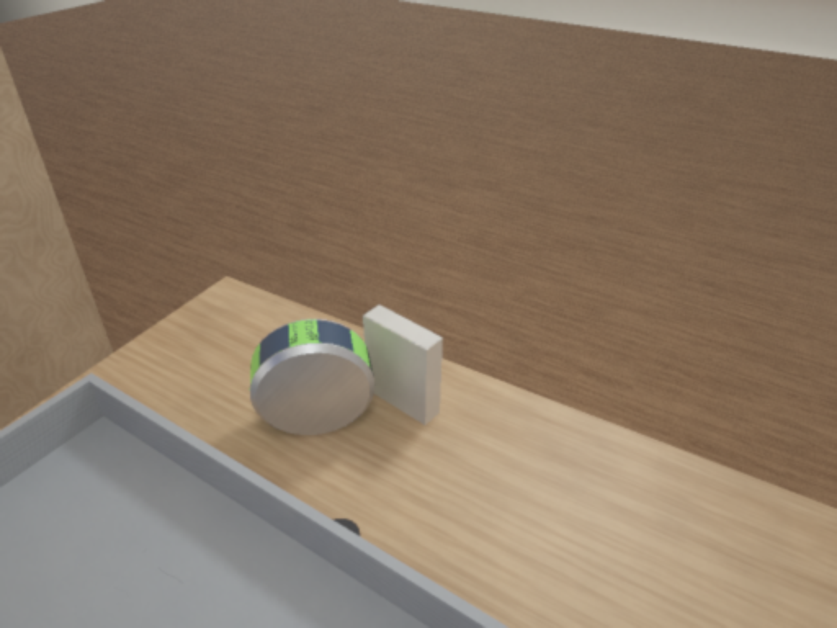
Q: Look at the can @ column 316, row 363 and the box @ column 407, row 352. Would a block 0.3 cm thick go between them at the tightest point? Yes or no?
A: Yes.
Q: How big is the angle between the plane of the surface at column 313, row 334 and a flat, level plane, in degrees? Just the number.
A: 6
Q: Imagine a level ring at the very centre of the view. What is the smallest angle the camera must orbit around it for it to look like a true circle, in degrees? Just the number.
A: 53
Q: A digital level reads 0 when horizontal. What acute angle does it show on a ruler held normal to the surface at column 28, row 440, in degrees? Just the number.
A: 0
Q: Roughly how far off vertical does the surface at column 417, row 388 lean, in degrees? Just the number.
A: 0
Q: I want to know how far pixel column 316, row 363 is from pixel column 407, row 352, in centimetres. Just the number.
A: 6.4
